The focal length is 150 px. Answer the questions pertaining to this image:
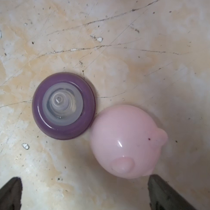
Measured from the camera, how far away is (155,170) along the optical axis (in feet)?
0.58

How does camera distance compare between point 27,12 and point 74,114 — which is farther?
point 27,12

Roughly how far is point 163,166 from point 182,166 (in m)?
0.02

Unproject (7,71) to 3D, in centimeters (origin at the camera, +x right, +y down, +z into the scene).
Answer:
(-11.0, -3.6, 15.1)

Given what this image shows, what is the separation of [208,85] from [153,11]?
0.11m

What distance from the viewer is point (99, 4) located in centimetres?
18.3

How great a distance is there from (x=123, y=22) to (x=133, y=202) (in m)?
0.20

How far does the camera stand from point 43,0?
0.551 ft

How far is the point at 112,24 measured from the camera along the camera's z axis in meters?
0.18

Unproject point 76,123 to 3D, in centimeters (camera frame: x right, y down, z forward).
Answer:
(-2.9, 1.6, 13.9)

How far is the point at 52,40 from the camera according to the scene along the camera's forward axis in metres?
0.17

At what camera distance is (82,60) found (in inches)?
6.73

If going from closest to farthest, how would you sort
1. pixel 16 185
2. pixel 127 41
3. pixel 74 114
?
pixel 16 185, pixel 74 114, pixel 127 41

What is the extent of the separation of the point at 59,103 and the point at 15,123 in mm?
61

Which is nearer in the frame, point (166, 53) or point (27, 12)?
point (27, 12)

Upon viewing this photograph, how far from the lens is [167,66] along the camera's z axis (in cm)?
19.4

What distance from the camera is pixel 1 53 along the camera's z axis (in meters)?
0.15

